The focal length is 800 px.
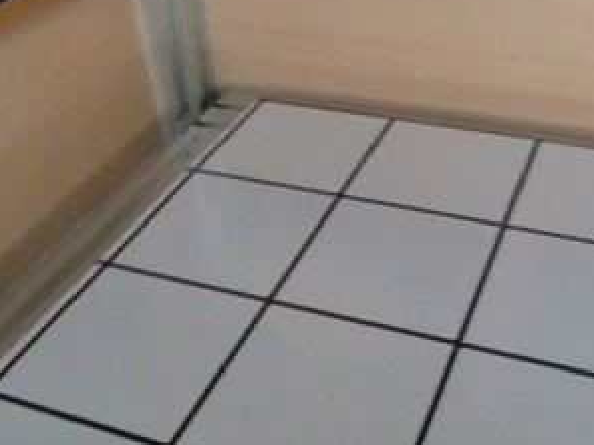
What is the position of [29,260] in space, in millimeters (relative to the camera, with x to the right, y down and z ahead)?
(-171, 25, 519)

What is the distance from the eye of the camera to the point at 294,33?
0.591 m

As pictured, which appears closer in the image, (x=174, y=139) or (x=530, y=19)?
(x=530, y=19)

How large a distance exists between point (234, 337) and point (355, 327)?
0.059m

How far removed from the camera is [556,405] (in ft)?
1.100

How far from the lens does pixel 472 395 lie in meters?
0.344

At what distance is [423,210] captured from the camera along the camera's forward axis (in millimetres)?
462

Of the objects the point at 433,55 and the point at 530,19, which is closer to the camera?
the point at 530,19

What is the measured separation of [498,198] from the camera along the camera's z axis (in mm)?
466

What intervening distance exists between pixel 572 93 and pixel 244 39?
24.2 centimetres

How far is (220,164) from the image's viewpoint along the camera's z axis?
52.2 centimetres

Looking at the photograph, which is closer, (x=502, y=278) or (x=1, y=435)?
(x=1, y=435)

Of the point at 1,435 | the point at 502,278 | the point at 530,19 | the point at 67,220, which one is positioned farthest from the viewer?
the point at 67,220

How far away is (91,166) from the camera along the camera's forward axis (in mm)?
567

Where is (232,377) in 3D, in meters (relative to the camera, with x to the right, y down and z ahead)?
(-0.030, 0.072, 0.367)

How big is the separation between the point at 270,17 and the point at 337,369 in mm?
316

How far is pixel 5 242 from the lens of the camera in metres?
0.500

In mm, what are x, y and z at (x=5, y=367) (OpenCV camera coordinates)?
(-140, 70, 386)

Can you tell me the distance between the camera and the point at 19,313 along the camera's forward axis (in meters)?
0.423

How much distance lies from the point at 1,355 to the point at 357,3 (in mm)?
329

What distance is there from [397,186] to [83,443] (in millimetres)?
241

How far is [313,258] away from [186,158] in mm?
147

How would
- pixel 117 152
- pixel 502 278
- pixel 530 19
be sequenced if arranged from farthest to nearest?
1. pixel 117 152
2. pixel 530 19
3. pixel 502 278
